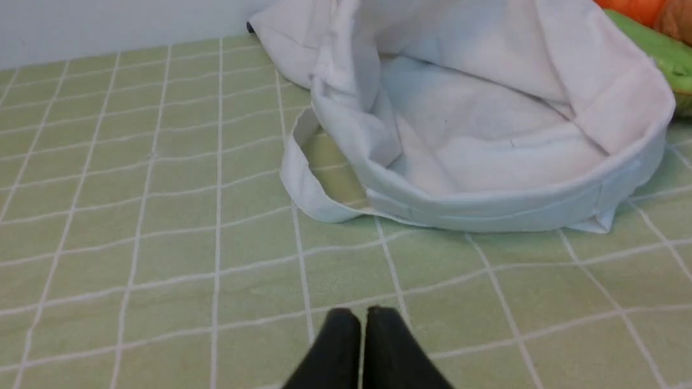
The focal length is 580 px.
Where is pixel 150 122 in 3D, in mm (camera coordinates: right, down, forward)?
(-145, -53, 436)

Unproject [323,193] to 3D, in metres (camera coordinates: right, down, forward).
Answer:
(-0.012, -0.001, 0.326)

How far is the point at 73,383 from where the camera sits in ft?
0.878

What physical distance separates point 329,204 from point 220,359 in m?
0.102

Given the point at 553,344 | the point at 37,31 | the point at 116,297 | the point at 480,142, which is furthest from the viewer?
the point at 37,31

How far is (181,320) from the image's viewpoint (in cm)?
29.1

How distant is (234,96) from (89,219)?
0.151 metres

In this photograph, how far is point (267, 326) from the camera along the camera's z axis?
0.932 ft

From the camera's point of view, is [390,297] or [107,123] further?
[107,123]

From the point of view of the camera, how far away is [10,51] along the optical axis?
0.526 metres

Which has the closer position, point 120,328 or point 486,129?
point 120,328

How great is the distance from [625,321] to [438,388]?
21.5 centimetres

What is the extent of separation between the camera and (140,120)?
44.0 cm

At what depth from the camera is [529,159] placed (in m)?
0.361

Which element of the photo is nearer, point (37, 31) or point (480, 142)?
point (480, 142)

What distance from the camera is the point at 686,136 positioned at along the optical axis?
0.365 meters

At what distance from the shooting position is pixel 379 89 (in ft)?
1.329

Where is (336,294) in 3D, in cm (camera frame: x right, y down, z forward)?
(-0.5, 5.1, 29.5)

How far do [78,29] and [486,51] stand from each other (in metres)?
0.355

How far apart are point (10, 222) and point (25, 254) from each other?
36 millimetres

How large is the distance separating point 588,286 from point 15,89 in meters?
0.468

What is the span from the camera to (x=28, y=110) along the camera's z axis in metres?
0.468

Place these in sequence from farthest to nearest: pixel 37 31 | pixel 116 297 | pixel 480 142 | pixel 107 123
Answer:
pixel 37 31 > pixel 107 123 > pixel 480 142 > pixel 116 297
